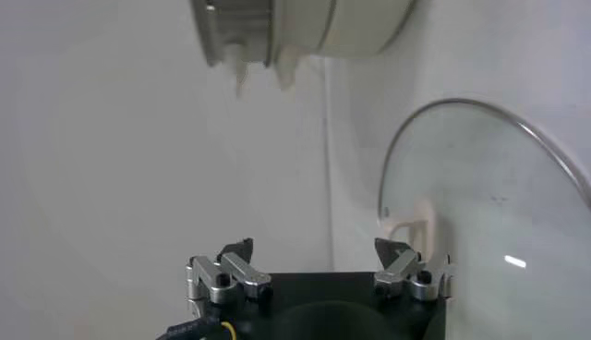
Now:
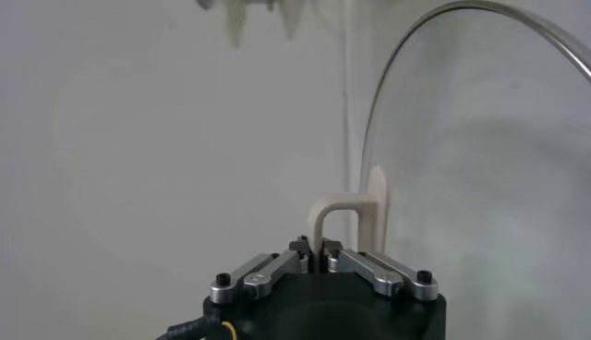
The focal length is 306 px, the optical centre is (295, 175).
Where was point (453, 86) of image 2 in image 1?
[412, 135]
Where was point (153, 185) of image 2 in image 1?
[149, 208]
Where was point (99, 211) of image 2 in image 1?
[96, 234]
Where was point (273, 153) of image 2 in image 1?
[261, 176]
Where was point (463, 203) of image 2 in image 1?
[421, 225]
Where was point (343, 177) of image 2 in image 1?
[324, 196]
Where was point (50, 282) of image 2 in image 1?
[46, 305]
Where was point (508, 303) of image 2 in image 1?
[454, 301]
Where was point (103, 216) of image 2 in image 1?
[101, 239]
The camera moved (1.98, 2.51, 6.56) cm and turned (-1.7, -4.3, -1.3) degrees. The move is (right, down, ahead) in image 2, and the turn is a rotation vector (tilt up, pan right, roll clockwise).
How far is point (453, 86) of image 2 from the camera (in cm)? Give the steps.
In image 1: (412, 135)
Lens distortion: small
With the camera's turn undone = (412, 135) rotated by (1.7, 4.3, 1.3) degrees = (441, 127)
Shift in y = 127 - 86 = 41 px
Pixels from centre = 127 - 175 = -48 px
Depth = (focal length * move down - pixels from centre * move ahead) / shift = (306 * 2.51 - (-48) * 6.56) / 41 = (768.06 - (-314.88)) / 41 = 1082.94 / 41 = 26.4 cm
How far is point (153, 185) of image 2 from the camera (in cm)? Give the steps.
In image 1: (149, 208)
Lens distortion: small
With the camera's turn undone = (149, 208) rotated by (1.7, 4.3, 1.3) degrees = (176, 195)
Shift in x = 176 - 153 = 23 px
Pixels from centre = 176 - 295 = -119 px
Depth = (focal length * move right - pixels from centre * move ahead) / shift = (306 * 1.98 - (-119) * 6.56) / 23 = (605.88 - (-780.64)) / 23 = 1386.52 / 23 = 60.3 cm
